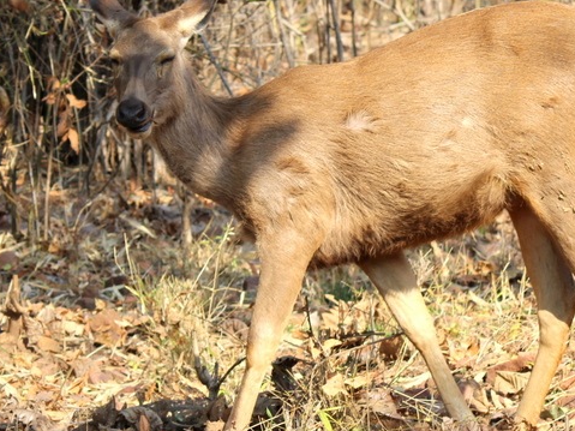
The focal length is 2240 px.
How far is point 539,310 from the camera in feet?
36.9

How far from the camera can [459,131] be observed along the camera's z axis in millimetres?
10832

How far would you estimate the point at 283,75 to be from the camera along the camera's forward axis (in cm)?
1224

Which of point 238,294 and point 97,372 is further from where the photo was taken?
point 238,294

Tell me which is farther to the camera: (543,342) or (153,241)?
(153,241)

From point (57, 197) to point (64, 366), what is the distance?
5.95 m

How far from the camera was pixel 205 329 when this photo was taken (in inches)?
534

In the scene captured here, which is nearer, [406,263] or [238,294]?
[406,263]

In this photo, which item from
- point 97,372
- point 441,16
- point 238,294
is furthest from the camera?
point 441,16

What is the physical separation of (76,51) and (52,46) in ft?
0.96

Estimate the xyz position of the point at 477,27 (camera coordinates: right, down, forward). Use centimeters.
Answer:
(95, -94, 1118)

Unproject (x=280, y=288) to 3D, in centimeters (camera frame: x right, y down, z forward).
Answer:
(-3, 35, 1073)

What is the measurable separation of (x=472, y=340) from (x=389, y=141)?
250 cm

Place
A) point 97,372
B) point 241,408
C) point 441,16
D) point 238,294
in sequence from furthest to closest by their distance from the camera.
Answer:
point 441,16, point 238,294, point 97,372, point 241,408

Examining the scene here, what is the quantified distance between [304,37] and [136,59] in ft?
30.1

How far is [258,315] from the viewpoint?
1067 cm

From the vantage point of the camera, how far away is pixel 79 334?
14.4m

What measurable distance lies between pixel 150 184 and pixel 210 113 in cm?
814

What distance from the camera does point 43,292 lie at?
52.4 ft

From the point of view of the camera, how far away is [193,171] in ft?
37.6

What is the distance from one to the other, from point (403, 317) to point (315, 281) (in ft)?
13.4

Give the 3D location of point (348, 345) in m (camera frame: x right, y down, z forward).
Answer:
(0.33, 0.69, 11.92)

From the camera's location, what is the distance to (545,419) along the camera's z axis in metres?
11.1
